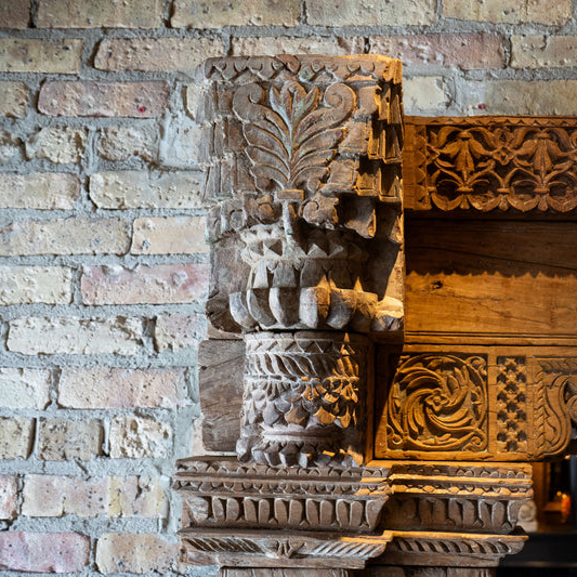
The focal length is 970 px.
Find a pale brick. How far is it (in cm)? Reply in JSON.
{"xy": [76, 336], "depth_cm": 140.4}
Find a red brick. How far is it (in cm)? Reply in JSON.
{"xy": [444, 49], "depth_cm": 144.7}
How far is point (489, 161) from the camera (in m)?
1.29
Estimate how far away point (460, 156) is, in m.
1.29
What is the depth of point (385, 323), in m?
1.16
